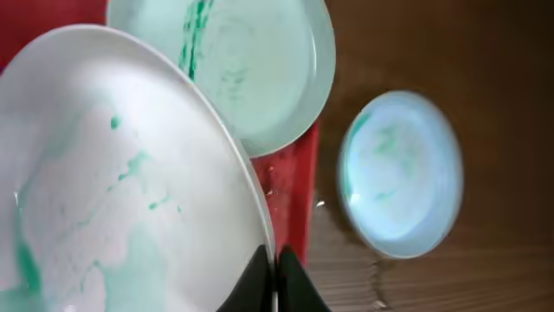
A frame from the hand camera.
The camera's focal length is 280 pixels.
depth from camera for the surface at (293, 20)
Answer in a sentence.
From where the picture was taken, the surface at (293, 20) is about 26.9 centimetres away.

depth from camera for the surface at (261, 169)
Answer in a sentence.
From where the picture was taken, the surface at (261, 169) is about 26.1 centimetres away.

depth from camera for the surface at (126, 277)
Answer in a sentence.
From where the picture was taken, the surface at (126, 277) is about 12.3 centimetres away.

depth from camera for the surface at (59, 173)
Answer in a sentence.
From where the picture was taken, the surface at (59, 173) is about 12.7 centimetres away.

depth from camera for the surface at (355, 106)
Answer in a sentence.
From where the picture was taken, the surface at (355, 106) is about 32.4 centimetres away.

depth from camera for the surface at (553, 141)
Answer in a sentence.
From where the picture was taken, the surface at (553, 141) is about 54.2 centimetres away.

